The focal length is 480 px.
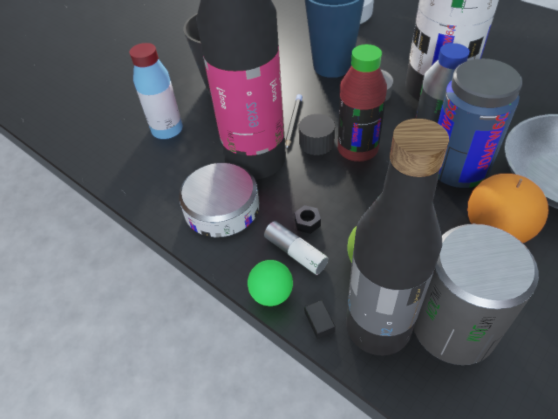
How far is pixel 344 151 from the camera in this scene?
22.68 inches

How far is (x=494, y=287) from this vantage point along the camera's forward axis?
33.7 cm

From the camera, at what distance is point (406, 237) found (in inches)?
11.94

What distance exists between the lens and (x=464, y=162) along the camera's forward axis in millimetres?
506

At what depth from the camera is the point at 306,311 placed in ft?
1.451

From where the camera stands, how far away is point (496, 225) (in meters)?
0.452

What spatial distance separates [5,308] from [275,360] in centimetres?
78.9

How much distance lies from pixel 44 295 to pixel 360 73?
1232mm

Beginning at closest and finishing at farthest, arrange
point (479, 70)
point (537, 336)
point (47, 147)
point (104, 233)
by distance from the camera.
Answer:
point (537, 336)
point (479, 70)
point (47, 147)
point (104, 233)

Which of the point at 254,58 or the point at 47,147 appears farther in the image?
the point at 47,147

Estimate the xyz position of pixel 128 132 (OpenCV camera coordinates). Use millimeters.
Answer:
(-201, -103, 637)

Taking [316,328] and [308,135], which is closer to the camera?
[316,328]

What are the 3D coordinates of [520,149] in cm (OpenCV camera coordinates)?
(28.0, -6.9, 55.2)

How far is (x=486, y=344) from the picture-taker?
0.379m

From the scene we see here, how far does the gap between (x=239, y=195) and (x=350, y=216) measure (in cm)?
12.4

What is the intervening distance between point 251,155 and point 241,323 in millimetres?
839

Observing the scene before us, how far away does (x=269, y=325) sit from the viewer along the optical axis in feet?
1.471
